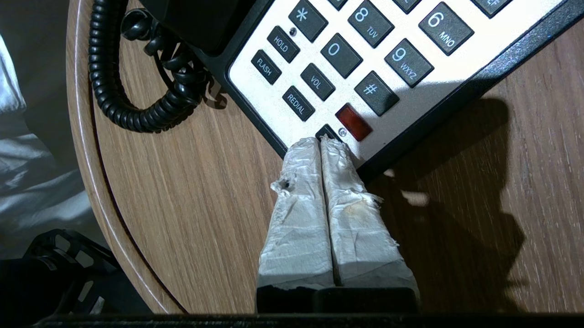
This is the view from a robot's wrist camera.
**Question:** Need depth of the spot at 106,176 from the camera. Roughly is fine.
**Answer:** ~9 inches.

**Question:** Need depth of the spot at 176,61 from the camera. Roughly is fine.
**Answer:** ~6 inches.

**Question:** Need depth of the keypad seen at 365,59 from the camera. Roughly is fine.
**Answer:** ~5 inches.

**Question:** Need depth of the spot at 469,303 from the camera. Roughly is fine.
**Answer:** ~6 inches.

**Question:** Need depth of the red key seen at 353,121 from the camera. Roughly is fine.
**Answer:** ~5 inches.

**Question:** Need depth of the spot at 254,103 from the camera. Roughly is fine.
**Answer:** ~6 inches.

